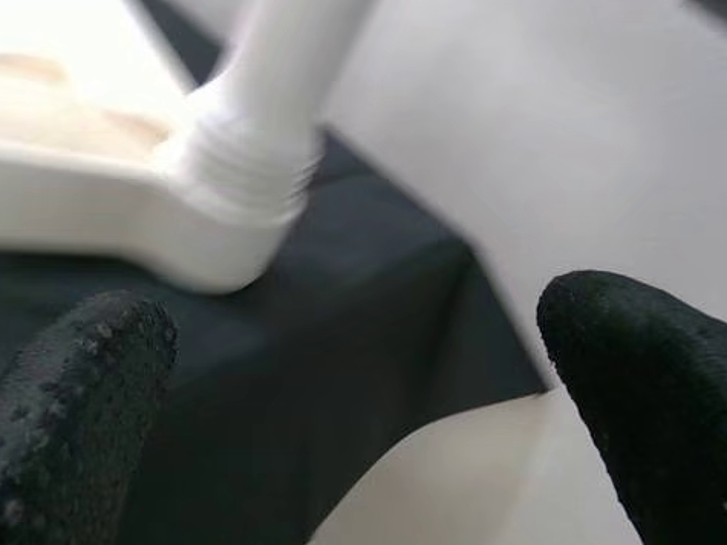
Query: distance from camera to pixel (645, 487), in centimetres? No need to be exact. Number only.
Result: 8
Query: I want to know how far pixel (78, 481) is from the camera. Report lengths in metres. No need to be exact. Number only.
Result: 0.06
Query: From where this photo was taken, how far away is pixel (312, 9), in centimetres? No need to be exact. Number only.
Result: 21
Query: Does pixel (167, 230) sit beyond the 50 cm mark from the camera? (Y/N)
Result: N
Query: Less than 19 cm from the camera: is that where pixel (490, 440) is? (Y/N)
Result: N
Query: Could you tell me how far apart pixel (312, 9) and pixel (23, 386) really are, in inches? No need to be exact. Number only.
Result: 7
